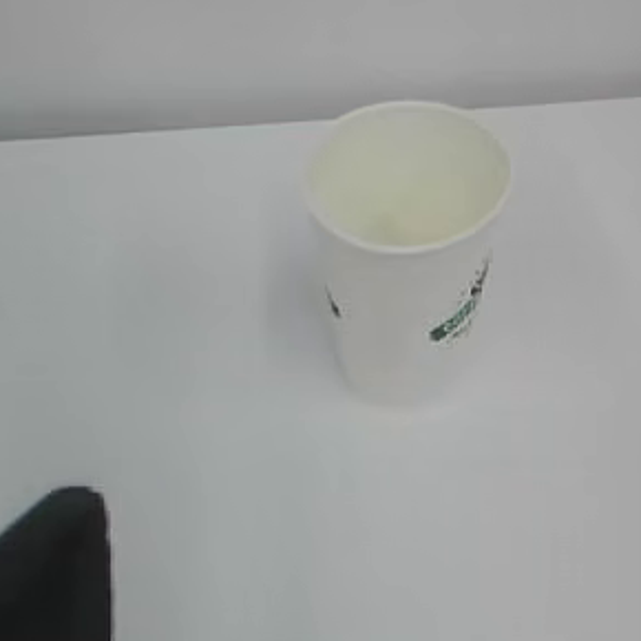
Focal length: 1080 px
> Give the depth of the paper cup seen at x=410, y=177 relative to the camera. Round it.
48 cm
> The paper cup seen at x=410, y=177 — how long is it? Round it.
13 cm
